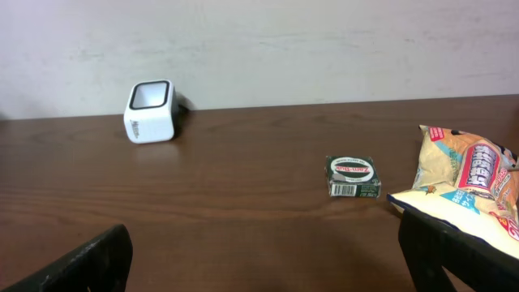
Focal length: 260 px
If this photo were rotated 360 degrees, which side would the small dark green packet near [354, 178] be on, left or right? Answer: right
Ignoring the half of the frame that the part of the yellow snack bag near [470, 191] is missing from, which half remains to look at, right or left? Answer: right
